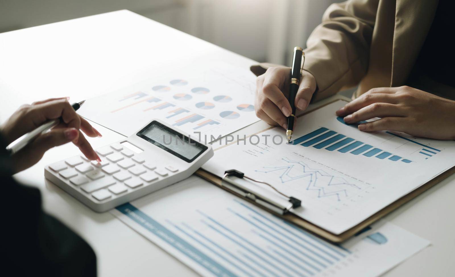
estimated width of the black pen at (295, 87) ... 12 mm
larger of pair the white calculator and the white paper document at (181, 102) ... the white paper document
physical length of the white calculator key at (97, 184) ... 37 mm
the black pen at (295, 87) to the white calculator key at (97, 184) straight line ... 328 mm
